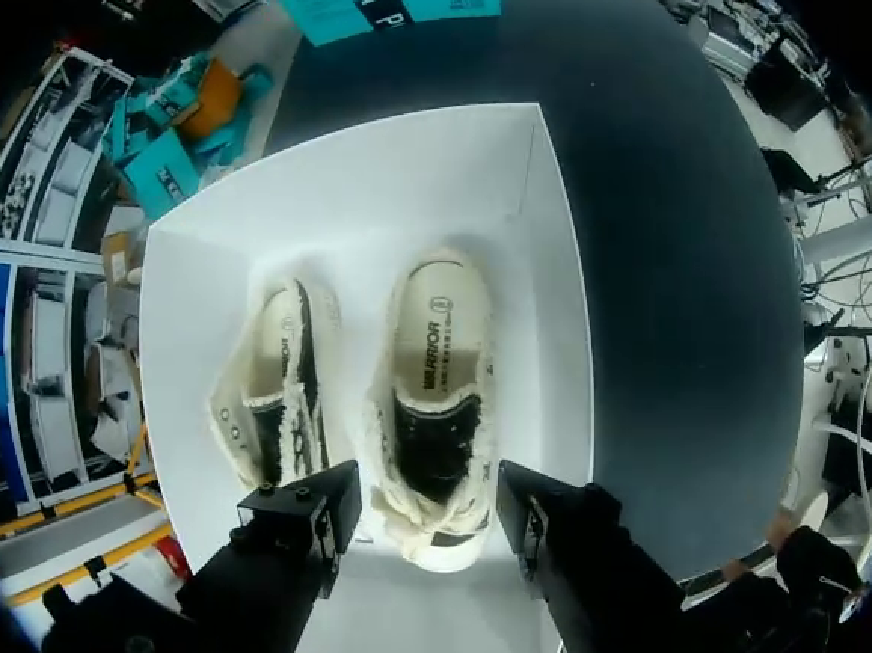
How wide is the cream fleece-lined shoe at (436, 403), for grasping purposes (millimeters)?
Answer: 78 mm
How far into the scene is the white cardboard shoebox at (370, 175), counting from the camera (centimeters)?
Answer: 18.5 cm
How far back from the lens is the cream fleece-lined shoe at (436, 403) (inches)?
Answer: 7.4 in
